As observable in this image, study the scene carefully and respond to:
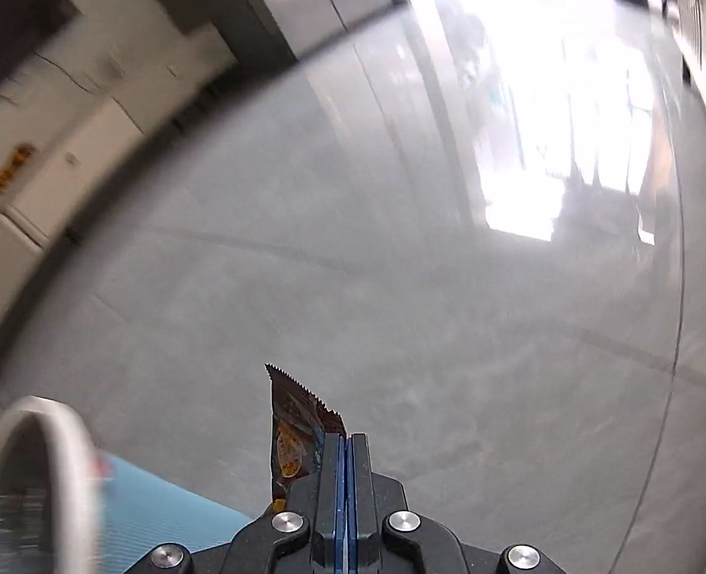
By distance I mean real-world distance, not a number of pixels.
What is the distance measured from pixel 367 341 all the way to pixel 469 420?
15.8 centimetres

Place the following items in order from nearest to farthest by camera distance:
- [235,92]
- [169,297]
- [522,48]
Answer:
[169,297] → [522,48] → [235,92]

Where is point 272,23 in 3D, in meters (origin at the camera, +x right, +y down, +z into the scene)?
(-0.314, -1.104, 1.283)

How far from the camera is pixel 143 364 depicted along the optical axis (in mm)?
598

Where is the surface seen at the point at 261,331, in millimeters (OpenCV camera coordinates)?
(-131, 62, 535)

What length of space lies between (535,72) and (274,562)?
1.05 m

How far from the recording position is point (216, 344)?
55.4cm

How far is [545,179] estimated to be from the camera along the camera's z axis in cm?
53.0

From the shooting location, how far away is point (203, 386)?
511 mm

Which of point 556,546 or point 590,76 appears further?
point 590,76

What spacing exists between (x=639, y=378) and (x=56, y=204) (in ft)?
5.30

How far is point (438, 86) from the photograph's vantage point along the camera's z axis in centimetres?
85.5

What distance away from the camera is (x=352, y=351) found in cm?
45.7

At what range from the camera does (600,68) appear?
0.72 metres

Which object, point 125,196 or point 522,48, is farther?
point 125,196

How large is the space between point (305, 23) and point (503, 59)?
93.0cm

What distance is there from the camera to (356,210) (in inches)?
24.77
